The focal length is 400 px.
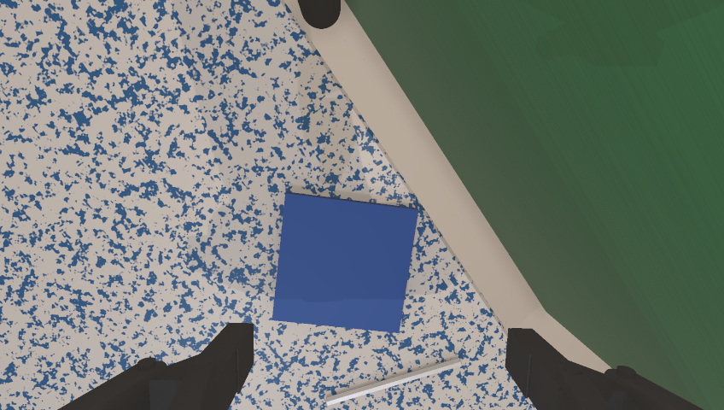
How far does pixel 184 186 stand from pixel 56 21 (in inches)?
3.89

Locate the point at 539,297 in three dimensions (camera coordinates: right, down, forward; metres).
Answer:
(0.453, 0.237, 1.036)

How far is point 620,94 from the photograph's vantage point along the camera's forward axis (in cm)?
29.0

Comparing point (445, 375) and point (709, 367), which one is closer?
point (445, 375)

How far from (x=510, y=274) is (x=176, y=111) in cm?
99.6

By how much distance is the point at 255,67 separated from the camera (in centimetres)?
20.7

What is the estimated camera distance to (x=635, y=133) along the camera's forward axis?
0.302 m

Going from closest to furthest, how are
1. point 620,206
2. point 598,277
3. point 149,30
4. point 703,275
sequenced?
point 149,30, point 703,275, point 620,206, point 598,277

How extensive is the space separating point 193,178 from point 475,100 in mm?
444

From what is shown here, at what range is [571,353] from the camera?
109.8cm

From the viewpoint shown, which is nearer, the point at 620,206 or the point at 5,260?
the point at 5,260

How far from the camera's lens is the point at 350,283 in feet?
0.730

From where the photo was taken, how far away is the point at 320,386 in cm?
23.9

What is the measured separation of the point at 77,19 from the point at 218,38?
6.8cm

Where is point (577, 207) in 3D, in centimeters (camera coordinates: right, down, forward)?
(25.4, 0.3, 47.7)

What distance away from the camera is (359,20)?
915mm

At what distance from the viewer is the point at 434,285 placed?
0.760 feet
